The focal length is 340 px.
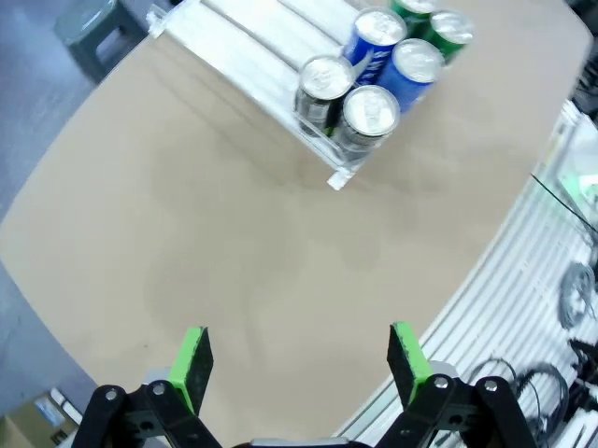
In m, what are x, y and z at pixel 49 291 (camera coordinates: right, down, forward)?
(-0.372, 0.096, 0.395)

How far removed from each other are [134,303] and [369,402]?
435 mm

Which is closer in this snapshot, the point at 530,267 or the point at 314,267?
the point at 314,267

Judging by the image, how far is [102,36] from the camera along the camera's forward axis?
0.96m

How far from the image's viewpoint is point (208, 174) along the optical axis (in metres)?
0.42

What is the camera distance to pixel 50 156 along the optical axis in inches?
15.96

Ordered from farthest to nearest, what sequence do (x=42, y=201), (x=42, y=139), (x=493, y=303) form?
(x=42, y=139), (x=493, y=303), (x=42, y=201)

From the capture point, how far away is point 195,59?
1.393ft

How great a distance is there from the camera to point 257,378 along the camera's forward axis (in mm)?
410

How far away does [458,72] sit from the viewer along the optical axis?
0.45m

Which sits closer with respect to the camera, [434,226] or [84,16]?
[434,226]

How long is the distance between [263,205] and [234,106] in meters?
0.14

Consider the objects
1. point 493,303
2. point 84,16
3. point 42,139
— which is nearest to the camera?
point 493,303

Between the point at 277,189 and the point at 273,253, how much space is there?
81 millimetres

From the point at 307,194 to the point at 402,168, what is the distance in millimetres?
133

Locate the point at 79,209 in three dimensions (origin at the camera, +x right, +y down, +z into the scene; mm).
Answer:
(-311, -24, 405)

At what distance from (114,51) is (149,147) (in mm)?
1298

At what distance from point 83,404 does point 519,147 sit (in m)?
1.79

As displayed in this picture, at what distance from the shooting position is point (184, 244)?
0.41 metres

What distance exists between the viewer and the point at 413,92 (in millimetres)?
319

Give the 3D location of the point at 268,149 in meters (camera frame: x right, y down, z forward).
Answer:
(-0.040, -0.099, 0.424)

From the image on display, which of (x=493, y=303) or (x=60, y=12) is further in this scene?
(x=60, y=12)

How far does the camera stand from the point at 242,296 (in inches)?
16.31
